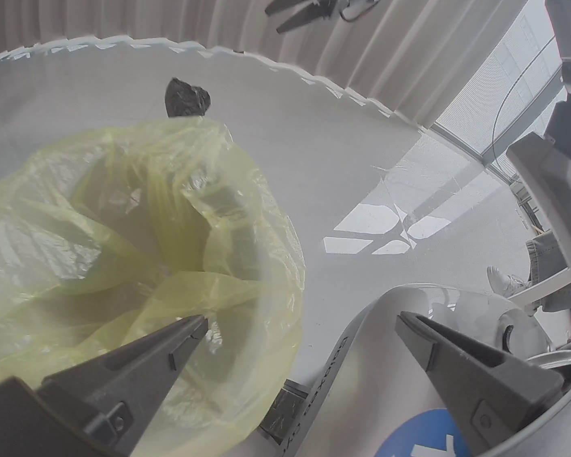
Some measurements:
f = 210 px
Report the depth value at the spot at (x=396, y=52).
That's 0.925 m.
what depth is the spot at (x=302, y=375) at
The camera is 0.361 m from the spot at (x=302, y=375).
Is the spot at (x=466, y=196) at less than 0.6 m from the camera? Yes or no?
no
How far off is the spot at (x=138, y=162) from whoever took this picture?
I'd say 0.111 m.
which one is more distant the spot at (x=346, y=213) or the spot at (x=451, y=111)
The spot at (x=451, y=111), I'd say.
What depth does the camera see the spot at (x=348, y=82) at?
Estimated at 1.129 m.
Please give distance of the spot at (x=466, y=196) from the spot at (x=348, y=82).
Close to 1.022 m.
